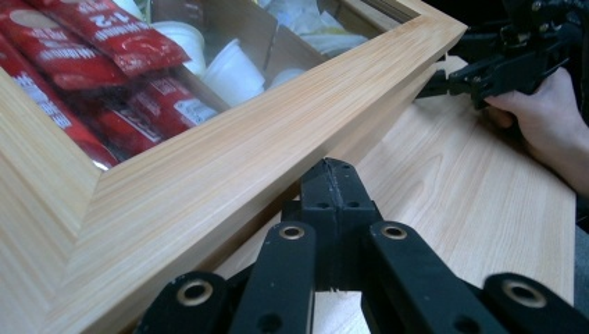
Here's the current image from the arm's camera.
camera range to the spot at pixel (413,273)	57 mm
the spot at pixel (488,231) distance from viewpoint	234 mm
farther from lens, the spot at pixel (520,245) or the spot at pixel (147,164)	The spot at pixel (520,245)
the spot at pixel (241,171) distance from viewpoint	76 mm
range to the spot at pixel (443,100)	336 mm
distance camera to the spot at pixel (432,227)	218 mm
